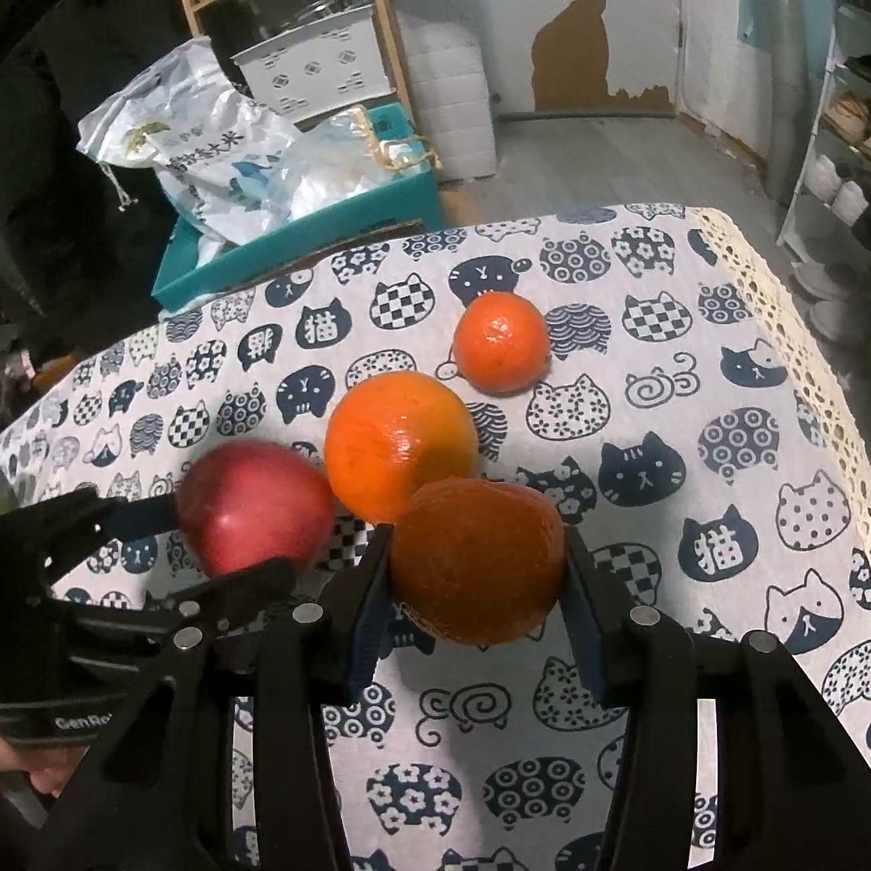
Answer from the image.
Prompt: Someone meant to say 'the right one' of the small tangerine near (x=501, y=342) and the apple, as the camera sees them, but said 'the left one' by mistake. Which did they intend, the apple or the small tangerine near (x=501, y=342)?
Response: The small tangerine

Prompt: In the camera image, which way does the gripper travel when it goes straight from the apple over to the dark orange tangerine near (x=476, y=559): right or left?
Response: Right

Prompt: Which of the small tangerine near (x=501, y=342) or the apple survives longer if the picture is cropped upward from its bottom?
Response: The small tangerine

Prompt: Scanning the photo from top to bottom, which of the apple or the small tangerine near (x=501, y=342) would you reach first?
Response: The small tangerine

